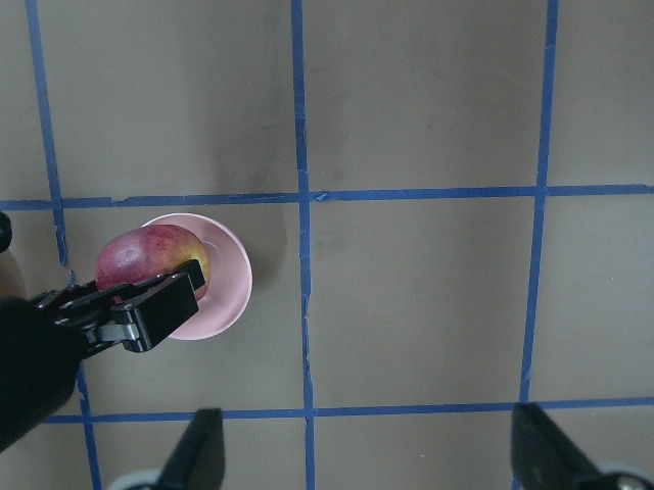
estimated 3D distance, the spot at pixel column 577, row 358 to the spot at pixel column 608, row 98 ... 271 millimeters
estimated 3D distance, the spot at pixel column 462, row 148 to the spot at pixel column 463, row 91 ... 53 millimeters
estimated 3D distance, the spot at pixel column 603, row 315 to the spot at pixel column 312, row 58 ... 400 millimeters
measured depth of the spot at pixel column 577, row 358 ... 512 millimeters
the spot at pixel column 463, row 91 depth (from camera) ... 450 millimeters
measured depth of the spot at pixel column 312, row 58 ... 441 millimeters
